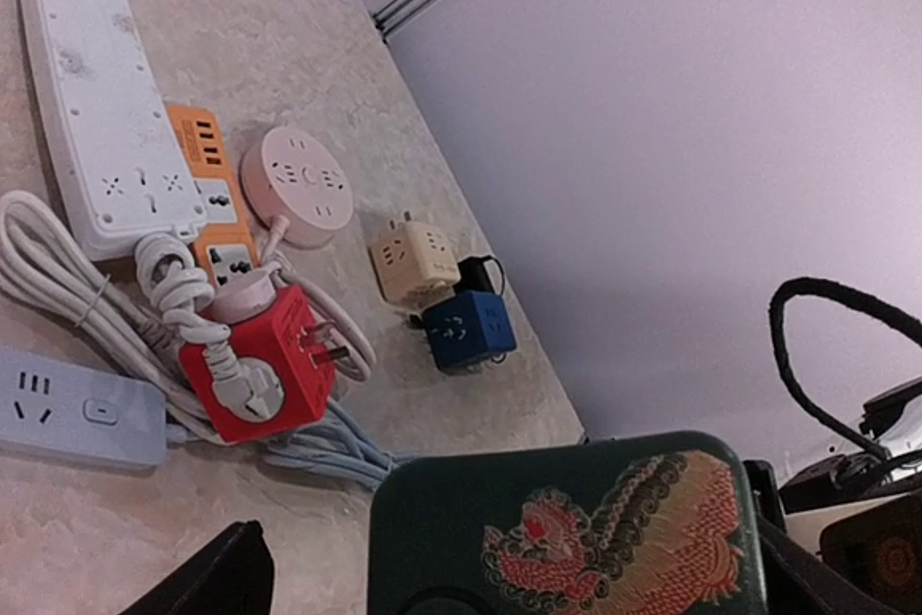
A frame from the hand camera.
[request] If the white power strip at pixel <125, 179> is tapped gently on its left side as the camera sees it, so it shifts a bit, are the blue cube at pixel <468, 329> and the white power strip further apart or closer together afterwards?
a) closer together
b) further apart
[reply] a
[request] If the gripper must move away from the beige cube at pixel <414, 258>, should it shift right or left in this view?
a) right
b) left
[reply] a
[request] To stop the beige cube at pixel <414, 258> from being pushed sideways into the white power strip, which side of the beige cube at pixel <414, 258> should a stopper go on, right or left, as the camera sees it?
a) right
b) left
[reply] b
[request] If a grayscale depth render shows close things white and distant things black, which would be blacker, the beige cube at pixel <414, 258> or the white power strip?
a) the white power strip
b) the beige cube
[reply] b
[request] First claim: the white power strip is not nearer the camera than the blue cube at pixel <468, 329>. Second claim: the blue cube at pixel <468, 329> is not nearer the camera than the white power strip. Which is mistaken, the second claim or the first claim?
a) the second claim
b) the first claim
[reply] b
